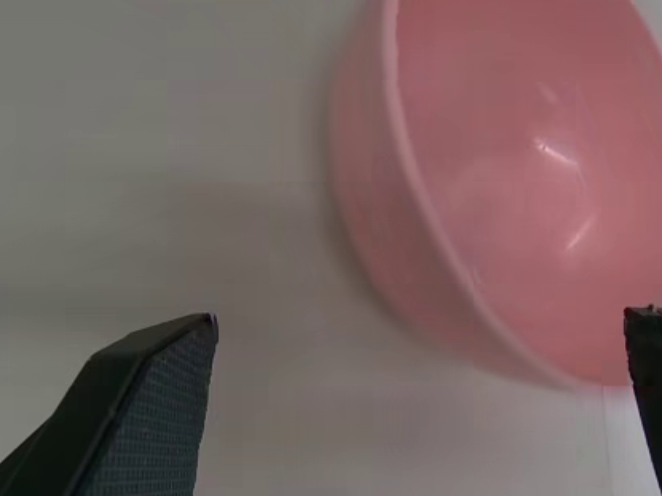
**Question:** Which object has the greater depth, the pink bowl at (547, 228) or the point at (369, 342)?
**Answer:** The pink bowl at (547, 228)

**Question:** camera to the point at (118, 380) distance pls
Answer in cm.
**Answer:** 7.2cm

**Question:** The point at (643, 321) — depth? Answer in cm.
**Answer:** 9.3cm

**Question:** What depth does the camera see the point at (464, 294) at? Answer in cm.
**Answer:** 14.6cm

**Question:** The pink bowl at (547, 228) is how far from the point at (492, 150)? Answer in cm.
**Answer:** 3.5cm

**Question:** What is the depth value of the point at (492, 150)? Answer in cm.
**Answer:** 21.3cm

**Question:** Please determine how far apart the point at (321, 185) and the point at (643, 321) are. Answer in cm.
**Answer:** 10.3cm

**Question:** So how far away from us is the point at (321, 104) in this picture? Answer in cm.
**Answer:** 18.5cm

